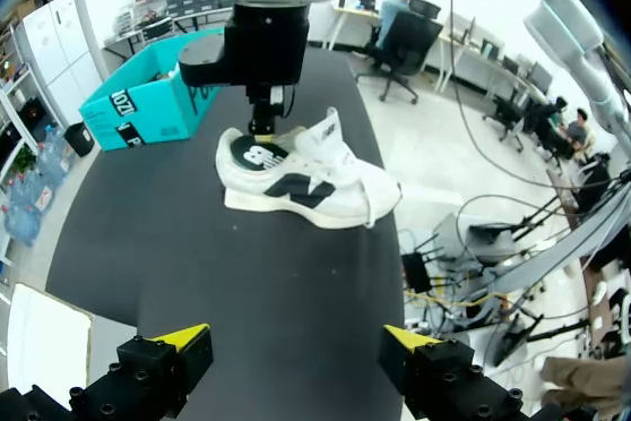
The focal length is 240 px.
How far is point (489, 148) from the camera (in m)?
1.766
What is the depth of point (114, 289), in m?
0.305
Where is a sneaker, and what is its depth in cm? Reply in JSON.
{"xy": [305, 174], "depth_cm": 31.0}
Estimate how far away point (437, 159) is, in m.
1.573
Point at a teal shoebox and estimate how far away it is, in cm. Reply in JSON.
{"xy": [135, 110], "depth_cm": 35.6}
